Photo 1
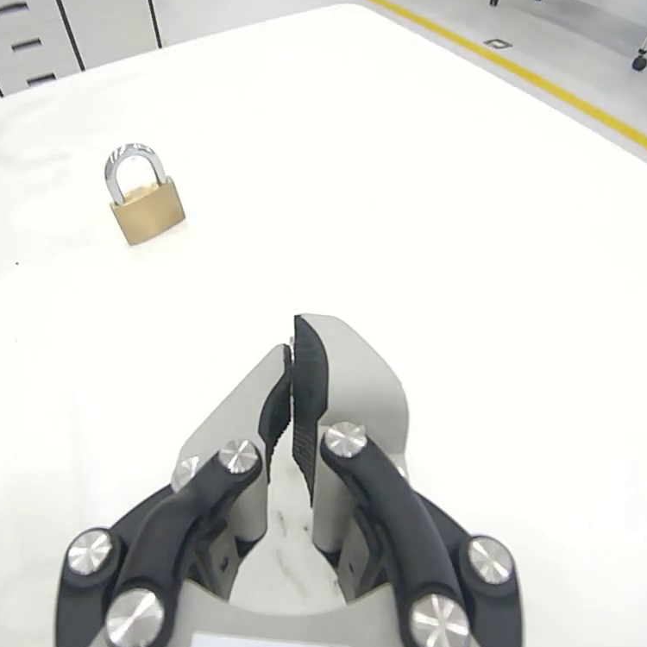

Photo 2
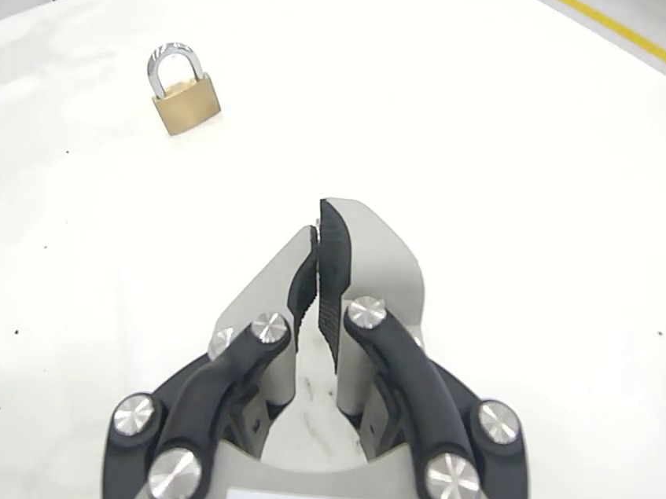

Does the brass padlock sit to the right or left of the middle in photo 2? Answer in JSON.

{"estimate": "left"}

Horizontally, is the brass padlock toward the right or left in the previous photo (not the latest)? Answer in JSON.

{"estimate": "left"}

